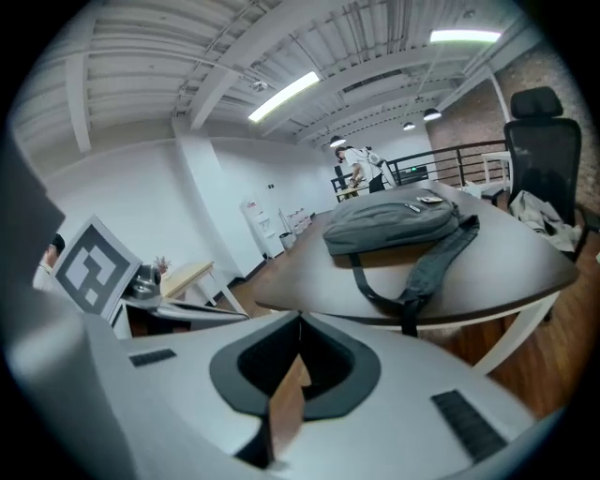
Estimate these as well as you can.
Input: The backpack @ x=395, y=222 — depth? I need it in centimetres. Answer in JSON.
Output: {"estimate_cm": 32.2}
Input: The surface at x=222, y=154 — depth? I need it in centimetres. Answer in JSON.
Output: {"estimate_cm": 228.1}
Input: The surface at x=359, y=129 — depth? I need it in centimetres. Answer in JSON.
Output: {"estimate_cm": 416.1}
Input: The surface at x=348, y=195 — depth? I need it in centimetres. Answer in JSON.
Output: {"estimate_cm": 297.3}
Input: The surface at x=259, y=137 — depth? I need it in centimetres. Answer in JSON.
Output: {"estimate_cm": 308.7}
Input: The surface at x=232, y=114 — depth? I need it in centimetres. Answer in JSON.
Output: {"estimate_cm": 219.8}
